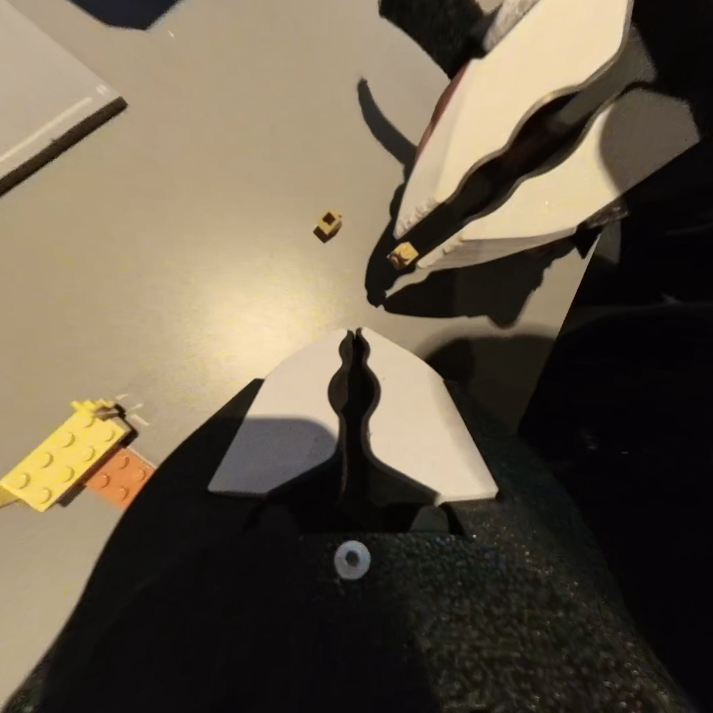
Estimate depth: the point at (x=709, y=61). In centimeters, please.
about 8.9 centimeters
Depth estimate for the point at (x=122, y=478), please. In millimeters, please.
about 111 millimeters
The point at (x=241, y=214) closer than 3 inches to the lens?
nope
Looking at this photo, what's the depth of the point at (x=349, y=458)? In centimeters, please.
about 14.1 centimeters
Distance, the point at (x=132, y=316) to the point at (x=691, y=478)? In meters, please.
about 0.253 meters
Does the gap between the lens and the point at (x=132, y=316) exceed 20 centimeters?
nope
